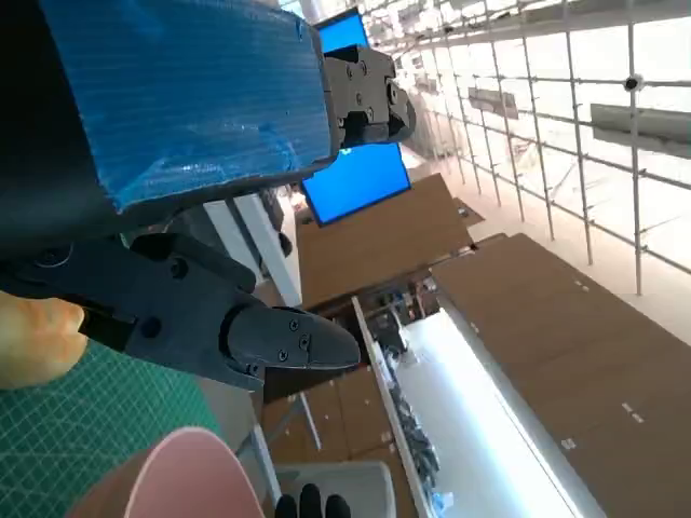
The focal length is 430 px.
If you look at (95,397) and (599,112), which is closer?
(95,397)

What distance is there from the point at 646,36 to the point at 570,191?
1344 mm

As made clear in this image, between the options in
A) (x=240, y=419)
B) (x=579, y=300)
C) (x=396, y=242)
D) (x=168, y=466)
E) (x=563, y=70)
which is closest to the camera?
(x=168, y=466)

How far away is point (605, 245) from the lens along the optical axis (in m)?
3.285

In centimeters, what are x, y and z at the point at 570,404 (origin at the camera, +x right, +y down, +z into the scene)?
(109.6, 68.9, 203.1)

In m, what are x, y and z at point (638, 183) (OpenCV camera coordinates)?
(1.977, -0.522, 2.814)

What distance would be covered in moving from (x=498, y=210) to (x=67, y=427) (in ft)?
15.416

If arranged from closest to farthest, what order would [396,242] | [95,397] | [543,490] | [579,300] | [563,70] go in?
1. [95,397]
2. [543,490]
3. [579,300]
4. [563,70]
5. [396,242]

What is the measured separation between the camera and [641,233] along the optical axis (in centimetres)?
290.6

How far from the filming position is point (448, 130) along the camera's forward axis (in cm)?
533.0

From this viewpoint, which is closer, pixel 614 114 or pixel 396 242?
pixel 614 114

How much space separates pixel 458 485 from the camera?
2.293m

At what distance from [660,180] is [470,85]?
2376 mm

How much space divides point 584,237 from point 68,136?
13.201 ft

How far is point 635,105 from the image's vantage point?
2.610m

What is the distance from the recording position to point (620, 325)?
2.314 metres

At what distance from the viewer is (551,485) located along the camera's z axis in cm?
211.3

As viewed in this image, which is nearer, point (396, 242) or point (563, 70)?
point (563, 70)

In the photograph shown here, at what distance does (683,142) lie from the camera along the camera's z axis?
235.7cm

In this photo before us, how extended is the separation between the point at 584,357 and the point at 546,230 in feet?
6.534

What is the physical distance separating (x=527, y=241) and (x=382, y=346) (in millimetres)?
1437

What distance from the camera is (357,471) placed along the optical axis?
132.7cm

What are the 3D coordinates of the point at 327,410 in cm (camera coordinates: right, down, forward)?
(-10.1, 91.8, 260.6)
